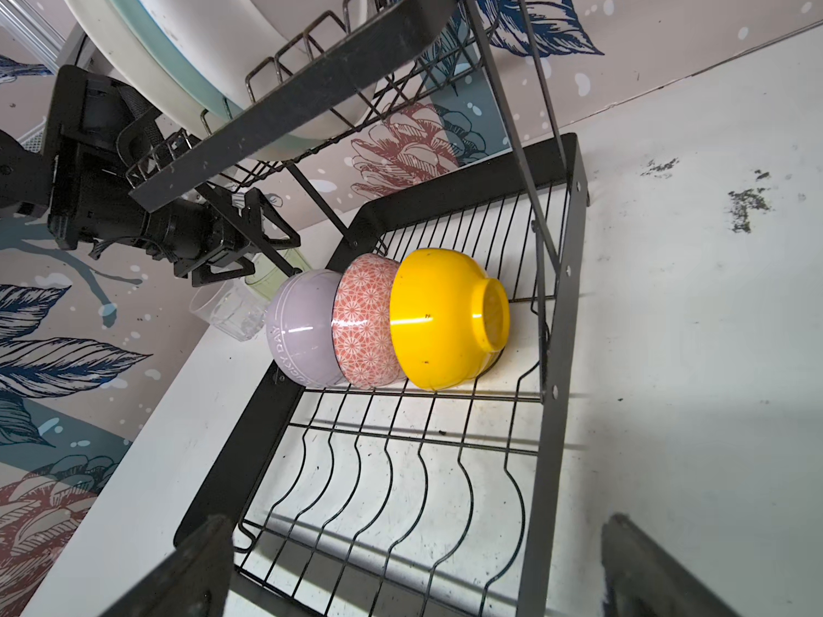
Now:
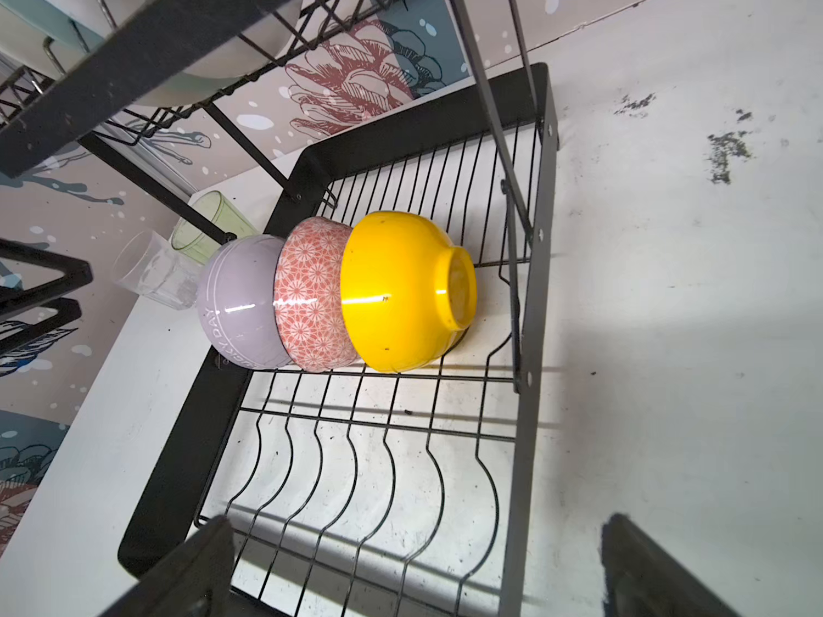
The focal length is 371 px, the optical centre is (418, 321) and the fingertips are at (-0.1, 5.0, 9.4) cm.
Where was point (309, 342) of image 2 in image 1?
[358, 356]
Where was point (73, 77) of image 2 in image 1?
[217, 135]
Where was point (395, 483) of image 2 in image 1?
[426, 498]
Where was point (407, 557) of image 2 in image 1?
[433, 568]
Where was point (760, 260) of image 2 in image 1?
[781, 298]
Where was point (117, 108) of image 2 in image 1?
[241, 157]
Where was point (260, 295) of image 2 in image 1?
[319, 317]
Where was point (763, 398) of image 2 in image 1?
[789, 424]
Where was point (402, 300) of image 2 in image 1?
[442, 321]
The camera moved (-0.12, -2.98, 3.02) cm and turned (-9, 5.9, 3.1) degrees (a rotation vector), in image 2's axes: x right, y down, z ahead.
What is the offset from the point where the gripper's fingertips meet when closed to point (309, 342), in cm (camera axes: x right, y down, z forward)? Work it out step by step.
Match in image 1: (358, 356)
Lens distortion: small
With the camera's turn undone = (358, 356) rotated by (9, -5.9, -3.1) degrees = (319, 302)
Parallax in y = 302 - 342 = -40 px
Pixels from centre = 302 - 321 = -19 px
Depth = (focal length × move down - pixels from centre × move ahead) / parallax = (371 × (-2.98) - (-19) × 3.02) / (-40) = (-1105.58 - (-57.38)) / (-40) = -1048.2 / (-40) = 26.2 cm
Right of the camera = (x - centre x) × depth / focal length = (309 - 418) × 26.2 / 371 = -7.7 cm
Down from the camera = (y - centre y) × depth / focal length = (342 - 321) × 26.2 / 371 = 1.5 cm
Offset = (right, down, depth) - fingertips = (-7.7, 1.5, 26.2) - (-0.1, 5.0, 9.4) = (-7.6, -3.5, 16.8) cm
Is that point where the fingertips would close? no
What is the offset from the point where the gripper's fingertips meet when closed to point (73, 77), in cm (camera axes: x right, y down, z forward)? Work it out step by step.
Match in image 1: (217, 135)
Lens distortion: small, but non-square pixels can throw off triangulation
Estimated depth ≈ 14.5 cm
Right of the camera ≈ -13.6 cm
Down from the camera ≈ -9.0 cm
Offset = (right, down, depth) - fingertips = (-13.6, -9.0, 14.5) - (-0.1, 5.0, 9.4) = (-13.5, -14.0, 5.1) cm
Is that point where the fingertips would close? no
